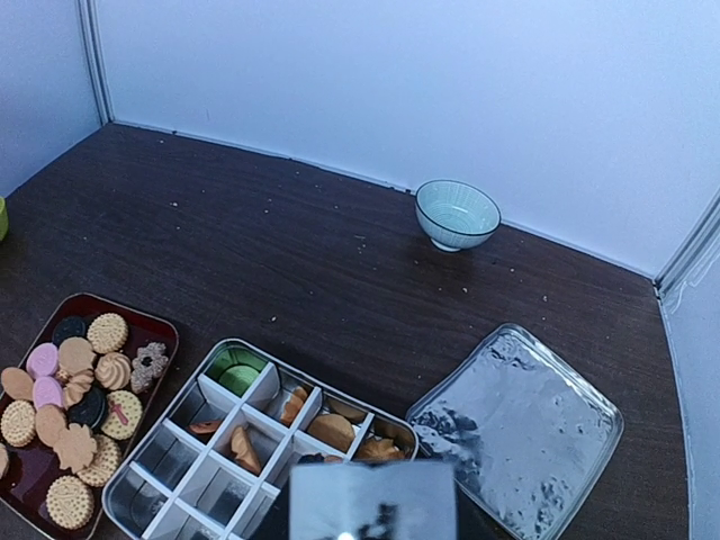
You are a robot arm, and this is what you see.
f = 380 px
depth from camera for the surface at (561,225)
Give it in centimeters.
It's 55.3 cm away.
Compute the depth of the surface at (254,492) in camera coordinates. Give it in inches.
The camera is 8.8 in from the surface at (254,492).
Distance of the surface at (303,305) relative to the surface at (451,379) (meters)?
0.174 m
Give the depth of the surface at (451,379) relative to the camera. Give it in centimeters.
It's roughly 36.2 cm from the lens.
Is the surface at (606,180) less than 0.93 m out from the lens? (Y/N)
Y
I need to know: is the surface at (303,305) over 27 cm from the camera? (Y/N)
Y
